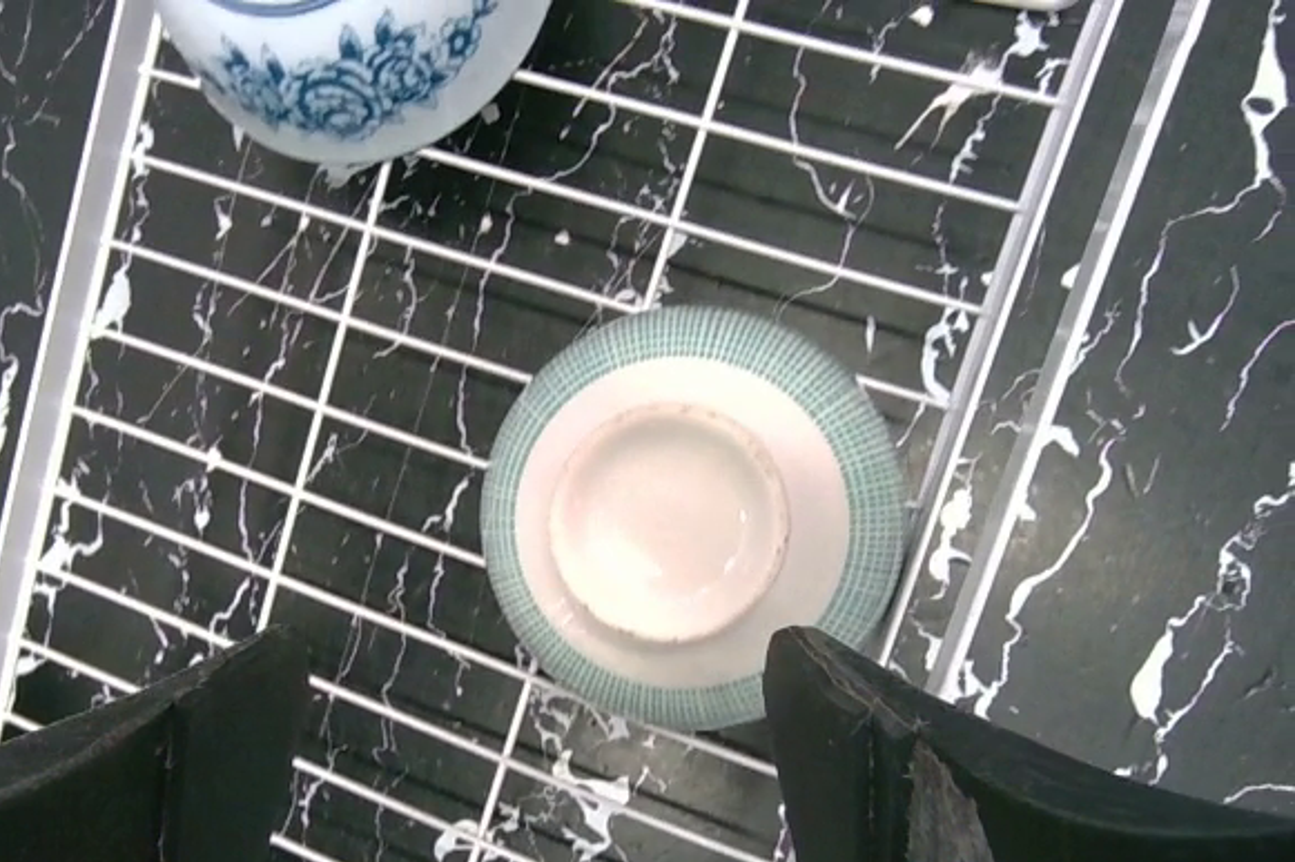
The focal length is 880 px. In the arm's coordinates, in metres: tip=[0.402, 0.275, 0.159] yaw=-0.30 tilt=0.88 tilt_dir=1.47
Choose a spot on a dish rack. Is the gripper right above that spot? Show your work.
Dish rack: pixel (355, 290)
Spot straight below the gripper: (581, 618)
Error right in the image ≈ -0.097 m
Error up in the image ≈ 0.099 m
Image right, in the arm's axes = (cos(yaw), sin(yaw)) = (cos(-0.30), sin(-0.30)) = (0.955, -0.296)
Image up, in the arm's axes = (-sin(yaw), cos(yaw)) = (0.296, 0.955)
Move = error right · image right + error up · image up = -0.097 · (0.955, -0.296) + 0.099 · (0.296, 0.955) = (-0.063, 0.123) m
Goal = tip + move = (0.402, 0.275) + (-0.063, 0.123) = (0.339, 0.398) m
Distance to move = √((-0.063)² + 0.123²) = 0.138 m
Lined up (within 0.02 m)? 0.138 ≥ 0.02, so no
